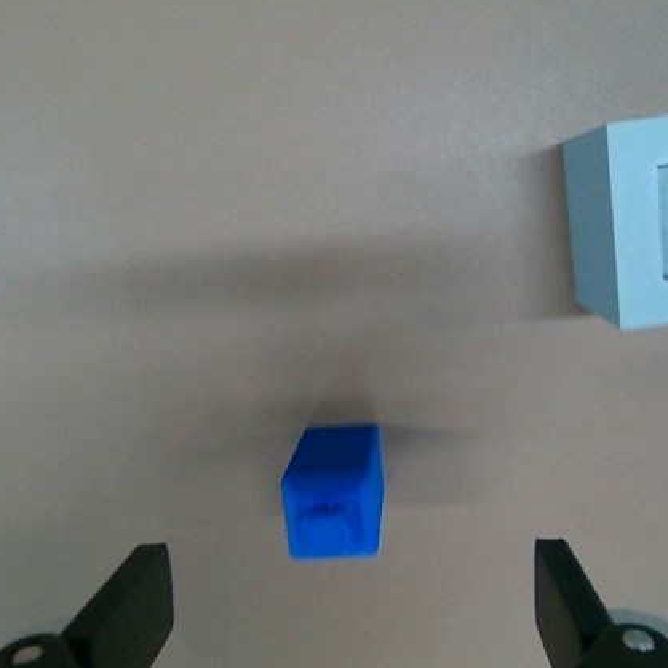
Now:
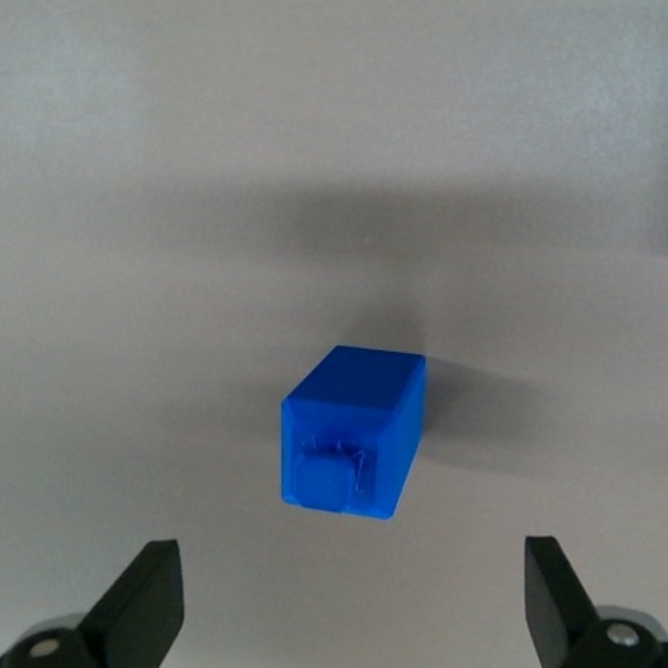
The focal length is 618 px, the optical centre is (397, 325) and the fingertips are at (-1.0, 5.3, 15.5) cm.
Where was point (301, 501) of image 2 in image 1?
[308, 554]
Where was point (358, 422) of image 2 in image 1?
[340, 485]
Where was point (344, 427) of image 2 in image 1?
[331, 491]
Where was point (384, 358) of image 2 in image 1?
[348, 432]
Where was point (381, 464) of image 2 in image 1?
[363, 514]
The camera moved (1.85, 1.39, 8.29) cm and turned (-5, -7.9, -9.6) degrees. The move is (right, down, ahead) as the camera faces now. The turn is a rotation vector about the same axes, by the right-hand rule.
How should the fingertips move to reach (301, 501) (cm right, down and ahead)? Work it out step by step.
Match in image 1: (308, 554)
Lens distortion: small
With the camera's turn undone = (308, 554) rotated by (5, 7.9, 9.6) degrees = (364, 482)
Parallax in x = 364 − 301 = 63 px
Pixels from centre = 364 − 397 = -33 px
Depth = (focal length × move right − pixels from centre × move ahead) / parallax = (618 × 1.85 − (-33) × 8.29) / 63 = (1143.3 − (-273.57)) / 63 = 1416.87 / 63 = 22.5 cm
Right of the camera = (x − centre x) × depth / focal length = (301 − 397) × 22.5 / 618 = -3.5 cm
Down from the camera = (y − centre y) × depth / focal length = (501 − 325) × 22.5 / 618 = 6.4 cm
Offset = (right, down, depth) − fingertips = (-3.5, 6.4, 22.5) − (-1.0, 5.3, 15.5) = (-2.5, 1.1, 7.0) cm
Between the fingers? no
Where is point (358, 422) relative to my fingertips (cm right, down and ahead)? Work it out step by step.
Match in image 1: (340, 485)
Lens distortion: small
With the camera's turn undone = (340, 485) rotated by (5, 7.9, 9.6) degrees = (404, 424)
Parallax in x = 404 − 358 = 46 px
Pixels from centre = 404 − 397 = 7 px
Depth = (focal length × move right − pixels from centre × move ahead) / parallax = (618 × 1.85 − 7 × 8.29) / 46 = (1143.3 − 58.03) / 46 = 1085.27 / 46 = 23.6 cm
Right of the camera = (x − centre x) × depth / focal length = (358 − 397) × 23.6 / 618 = -1.5 cm
Down from the camera = (y − centre y) × depth / focal length = (422 − 325) × 23.6 / 618 = 3.7 cm
Offset = (right, down, depth) − fingertips = (-1.5, 3.7, 23.6) − (-1.0, 5.3, 15.5) = (-0.5, -1.6, 8.1) cm
Between the fingers? no
